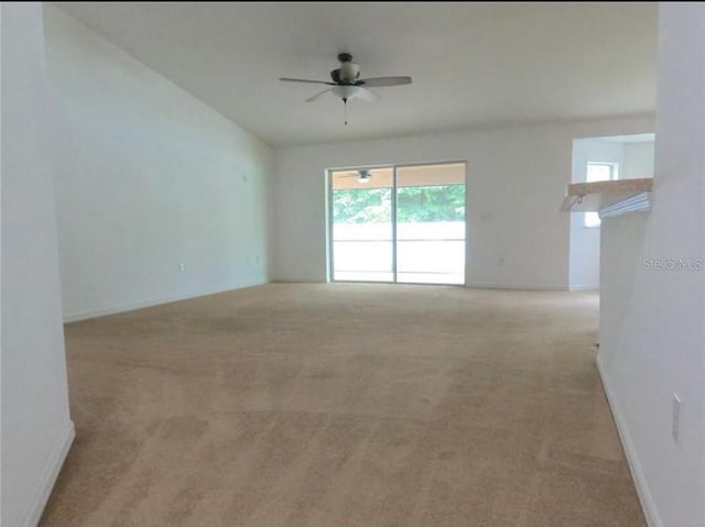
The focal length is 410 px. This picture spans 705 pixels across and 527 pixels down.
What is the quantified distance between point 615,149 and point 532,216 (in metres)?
1.27

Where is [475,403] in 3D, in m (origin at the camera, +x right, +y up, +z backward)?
(0.54, -0.61, -1.80)

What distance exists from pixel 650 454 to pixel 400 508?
0.70 m

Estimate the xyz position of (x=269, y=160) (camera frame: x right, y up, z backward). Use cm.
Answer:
(-142, 177, -704)

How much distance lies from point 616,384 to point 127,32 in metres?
1.97

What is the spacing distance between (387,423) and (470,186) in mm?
5045

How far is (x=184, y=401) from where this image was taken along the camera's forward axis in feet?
6.12

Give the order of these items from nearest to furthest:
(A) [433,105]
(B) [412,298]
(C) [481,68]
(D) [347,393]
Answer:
(C) [481,68]
(D) [347,393]
(A) [433,105]
(B) [412,298]

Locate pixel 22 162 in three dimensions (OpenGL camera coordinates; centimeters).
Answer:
(-85, 26, -106)

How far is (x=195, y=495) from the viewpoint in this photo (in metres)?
1.22

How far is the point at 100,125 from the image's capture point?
371 centimetres

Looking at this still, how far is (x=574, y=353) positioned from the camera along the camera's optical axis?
2545 mm

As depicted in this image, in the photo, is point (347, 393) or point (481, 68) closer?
point (481, 68)

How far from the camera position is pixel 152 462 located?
1389mm

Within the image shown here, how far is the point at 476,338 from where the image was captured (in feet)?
9.73

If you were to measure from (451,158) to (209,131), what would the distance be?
3437 millimetres

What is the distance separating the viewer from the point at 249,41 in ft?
1.68

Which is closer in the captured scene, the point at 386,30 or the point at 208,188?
the point at 386,30

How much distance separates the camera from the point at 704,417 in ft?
2.57

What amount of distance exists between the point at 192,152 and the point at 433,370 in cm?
430

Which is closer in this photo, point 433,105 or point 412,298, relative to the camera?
point 433,105

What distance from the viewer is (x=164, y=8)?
0.41 metres

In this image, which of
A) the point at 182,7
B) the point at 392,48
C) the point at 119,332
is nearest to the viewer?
the point at 182,7
